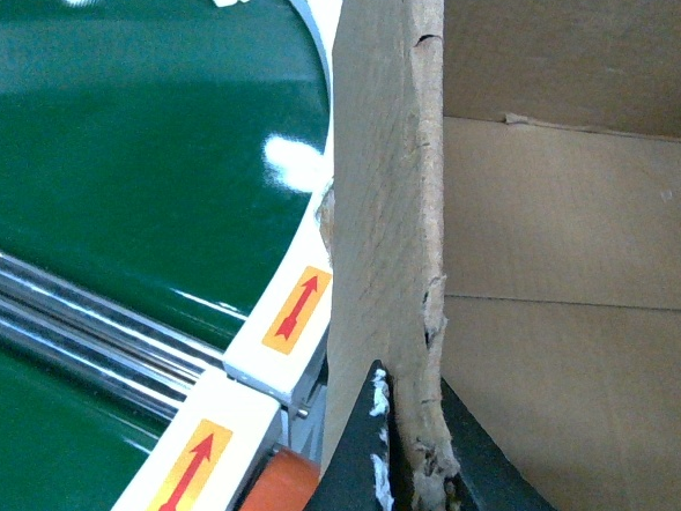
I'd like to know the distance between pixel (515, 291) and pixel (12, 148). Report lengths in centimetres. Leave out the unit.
54.4
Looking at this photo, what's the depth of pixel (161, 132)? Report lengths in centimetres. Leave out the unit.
56.3
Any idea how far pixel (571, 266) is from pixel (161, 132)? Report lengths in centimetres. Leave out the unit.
47.4
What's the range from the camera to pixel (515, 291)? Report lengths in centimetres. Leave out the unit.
28.8
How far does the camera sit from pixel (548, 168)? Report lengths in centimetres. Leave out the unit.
33.6
